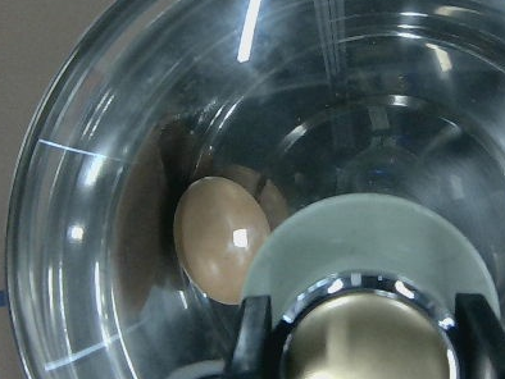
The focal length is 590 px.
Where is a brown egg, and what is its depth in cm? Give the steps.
Pixel: (219, 228)
Edges: (196, 283), (238, 185)
Size in pixels = sqrt((238 - 196)^2 + (283 - 185)^2) = 107 px
Physical size: about 4.7 cm
Distance from the camera = focal length * physical size / size in pixels = 590 * 4.7 / 107 = 25.9 cm
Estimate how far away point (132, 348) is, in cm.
22.6
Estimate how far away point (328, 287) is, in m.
0.14
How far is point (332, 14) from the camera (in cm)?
22.9
